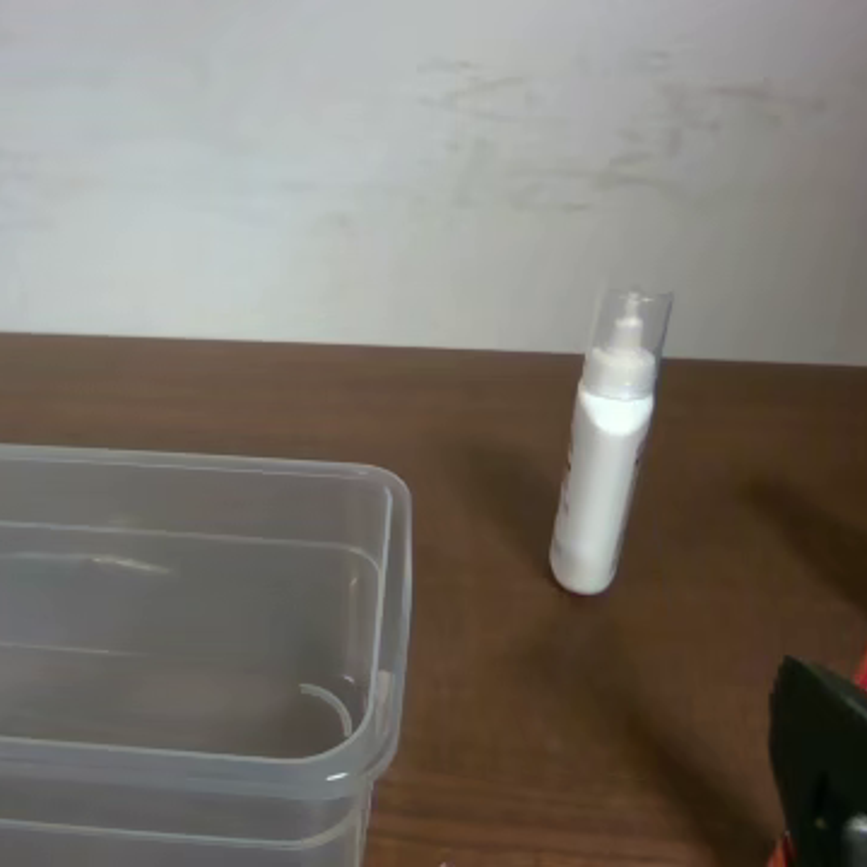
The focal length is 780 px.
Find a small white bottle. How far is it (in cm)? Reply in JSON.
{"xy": [615, 400], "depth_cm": 31.9}
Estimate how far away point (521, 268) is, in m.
0.584
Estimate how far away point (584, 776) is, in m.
0.278
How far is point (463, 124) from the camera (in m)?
0.539
